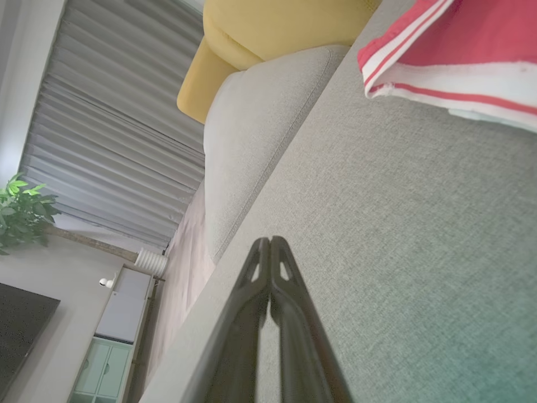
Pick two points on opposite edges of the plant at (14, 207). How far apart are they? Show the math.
Physical size ≈ 62.1 cm
Endpoints: (4, 187), (33, 243)
Size in the image = √((33 - 4)² + (243 - 187)²) = 63 px
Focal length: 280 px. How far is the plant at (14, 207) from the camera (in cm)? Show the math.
Depth = focal length · physical size / size in the image = 280 · 62.1 / 63 = 276.0 cm
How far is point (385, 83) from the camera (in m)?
0.159
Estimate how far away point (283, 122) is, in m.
0.548
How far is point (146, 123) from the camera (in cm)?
324.5
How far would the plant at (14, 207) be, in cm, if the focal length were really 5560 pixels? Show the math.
Depth = focal length · physical size / size in the image = 5560 · 62.1 / 63 = 5480.6 cm
